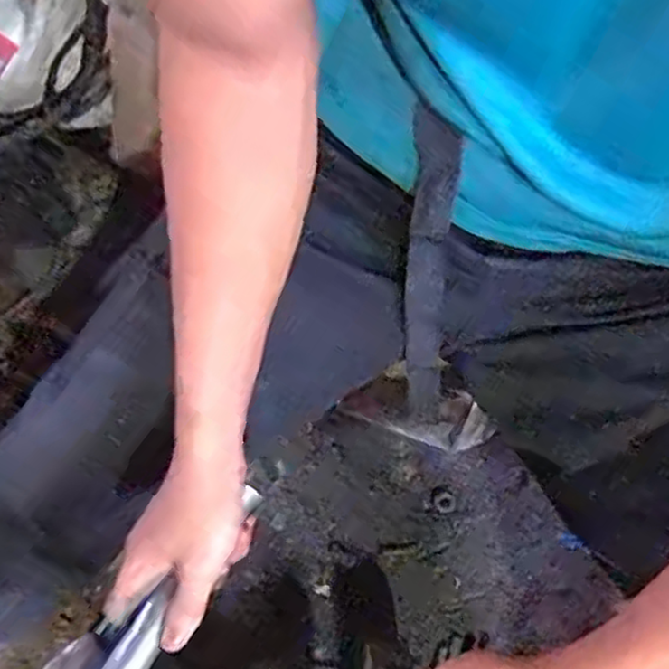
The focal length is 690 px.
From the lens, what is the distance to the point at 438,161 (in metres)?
0.393

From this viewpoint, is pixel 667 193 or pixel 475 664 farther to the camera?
pixel 475 664

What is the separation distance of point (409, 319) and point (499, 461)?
0.476 m

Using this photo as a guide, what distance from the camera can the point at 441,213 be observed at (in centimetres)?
40.3

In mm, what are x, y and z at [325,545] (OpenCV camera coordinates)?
(-7, 267, 845)

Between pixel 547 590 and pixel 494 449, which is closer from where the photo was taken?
pixel 547 590

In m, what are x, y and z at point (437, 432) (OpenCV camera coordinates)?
(0.136, 0.130, 0.872)

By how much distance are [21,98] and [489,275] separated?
2.567ft

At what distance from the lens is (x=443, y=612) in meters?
0.798

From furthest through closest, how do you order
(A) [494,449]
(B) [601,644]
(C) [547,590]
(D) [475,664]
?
(A) [494,449] → (C) [547,590] → (D) [475,664] → (B) [601,644]

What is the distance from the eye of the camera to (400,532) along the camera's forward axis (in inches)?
33.44

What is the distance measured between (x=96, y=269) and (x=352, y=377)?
366 millimetres

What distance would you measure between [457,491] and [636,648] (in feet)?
1.704

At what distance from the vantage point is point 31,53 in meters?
0.933

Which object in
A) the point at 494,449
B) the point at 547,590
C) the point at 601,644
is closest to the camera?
the point at 601,644

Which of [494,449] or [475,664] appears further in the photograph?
[494,449]

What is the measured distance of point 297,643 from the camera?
790mm

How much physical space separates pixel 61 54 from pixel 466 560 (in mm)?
827

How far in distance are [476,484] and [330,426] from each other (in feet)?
0.665

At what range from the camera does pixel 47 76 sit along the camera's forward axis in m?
0.956

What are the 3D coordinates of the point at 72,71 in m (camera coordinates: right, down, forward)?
(-0.332, -0.332, 0.962)

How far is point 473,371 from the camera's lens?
0.474 meters

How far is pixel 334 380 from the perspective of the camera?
891 mm
